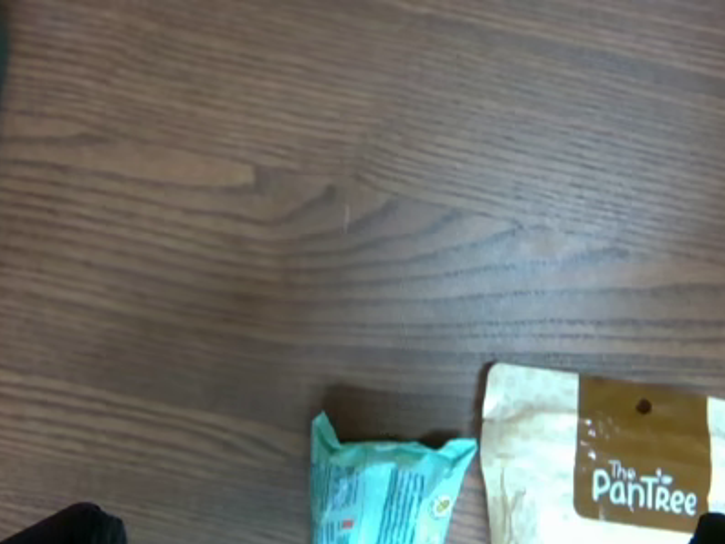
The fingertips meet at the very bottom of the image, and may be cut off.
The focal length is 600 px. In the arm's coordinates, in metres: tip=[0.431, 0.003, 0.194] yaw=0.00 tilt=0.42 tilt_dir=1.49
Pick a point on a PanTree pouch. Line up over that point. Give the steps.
PanTree pouch: at (614, 457)
Going straight down, the gripper lands at: (384, 382)
Offset right in the image ~ 0.107 m
Offset up in the image ~ -0.031 m
Image right, in the arm's axes = (cos(yaw), sin(yaw)) = (cos(0.00), sin(0.00)) = (1.000, 0.000)
Image up, in the arm's axes = (-sin(yaw), cos(yaw)) = (0.000, 1.000)
Move = offset right * image right + offset up * image up = 0.107 * (1.000, 0.000) + (-0.031) * (0.000, 1.000) = (0.107, -0.031) m
Goal = tip + move = (0.431, 0.003) + (0.107, -0.031) = (0.538, -0.028) m
Length of the move = sqrt(0.107**2 + (-0.031)**2) = 0.111 m
Lined up already (within 0.02 m)? 0.111 >= 0.02, so no
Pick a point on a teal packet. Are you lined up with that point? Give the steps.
Teal packet: at (384, 484)
Going straight down, the gripper lands at: (384, 382)
Offset right in the image ~ 0.000 m
Offset up in the image ~ -0.042 m
Image right, in the arm's axes = (cos(yaw), sin(yaw)) = (cos(0.00), sin(0.00)) = (1.000, 0.000)
Image up, in the arm's axes = (-sin(yaw), cos(yaw)) = (0.000, 1.000)
Move = offset right * image right + offset up * image up = 0.000 * (1.000, 0.000) + (-0.042) * (0.000, 1.000) = (0.000, -0.042) m
Goal = tip + move = (0.431, 0.003) + (0.000, -0.042) = (0.431, -0.039) m
Length of the move = sqrt(0.000**2 + (-0.042)**2) = 0.042 m
Lined up (within 0.02 m)? 0.042 >= 0.02, so no
